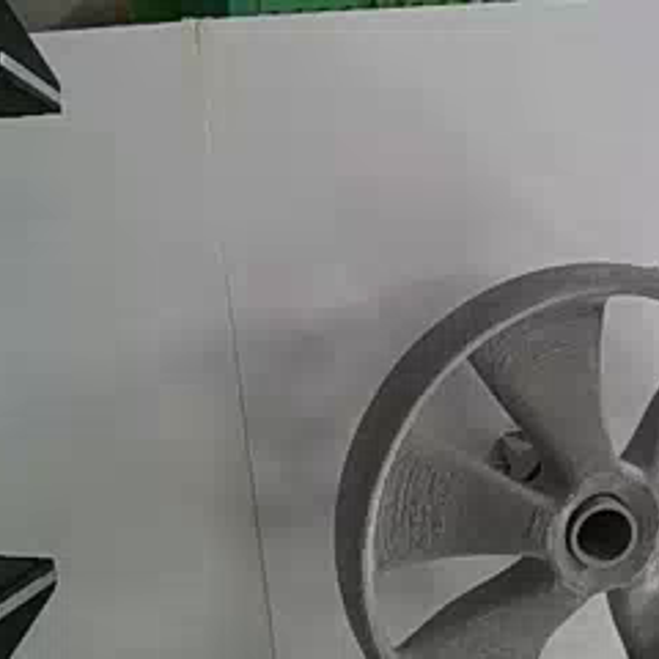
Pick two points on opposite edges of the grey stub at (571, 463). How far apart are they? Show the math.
Physical size ≈ 19.4 cm
Endpoints: (571, 267), (571, 613)
Apparent size = 613 - 267 = 346 px
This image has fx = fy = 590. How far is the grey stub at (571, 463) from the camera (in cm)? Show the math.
Distance = focal length · physical size / apparent size = 590 · 19.4 / 346 = 33.1 cm
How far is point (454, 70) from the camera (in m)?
0.380
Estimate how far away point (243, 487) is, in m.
0.417
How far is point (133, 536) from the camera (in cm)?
41.7
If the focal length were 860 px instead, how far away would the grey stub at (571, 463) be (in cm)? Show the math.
Distance = focal length · physical size / apparent size = 860 · 19.4 / 346 = 48.2 cm
